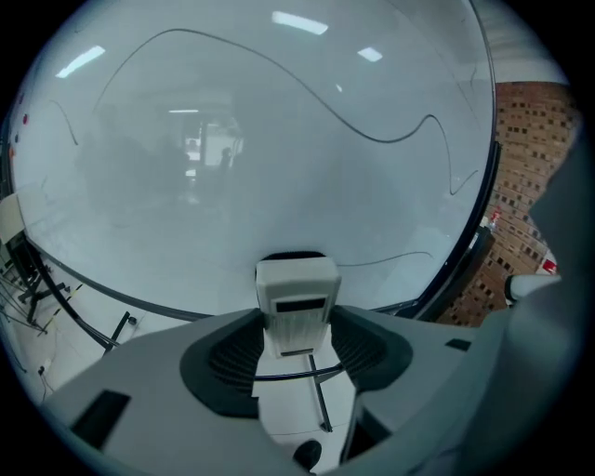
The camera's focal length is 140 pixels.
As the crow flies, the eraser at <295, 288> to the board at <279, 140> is 0.092 m.
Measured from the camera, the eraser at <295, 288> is 0.078 m away.
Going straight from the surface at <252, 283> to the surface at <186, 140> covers 0.128 m.
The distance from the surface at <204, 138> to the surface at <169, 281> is 0.138 m.
